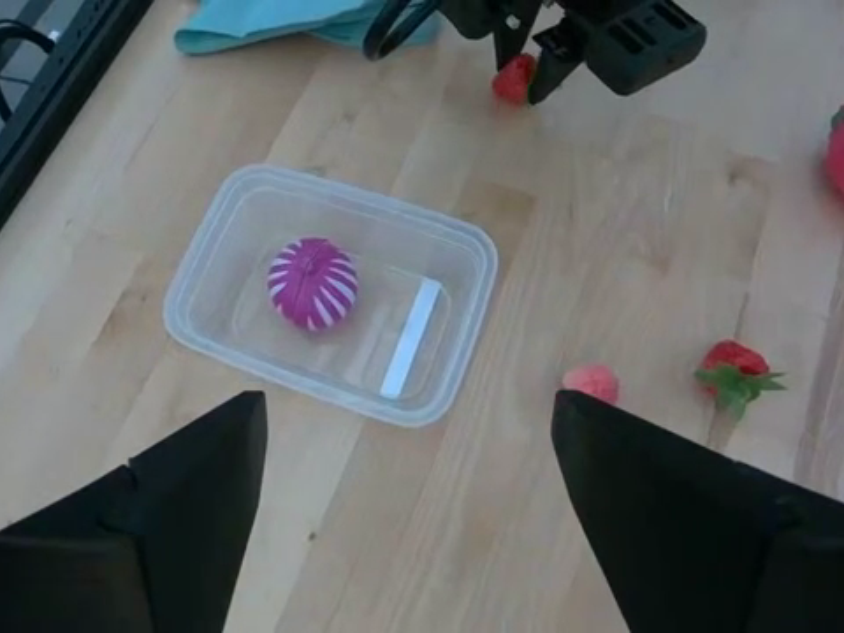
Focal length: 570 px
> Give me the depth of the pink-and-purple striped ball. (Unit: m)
0.329 m
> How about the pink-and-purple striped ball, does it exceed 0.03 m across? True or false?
true
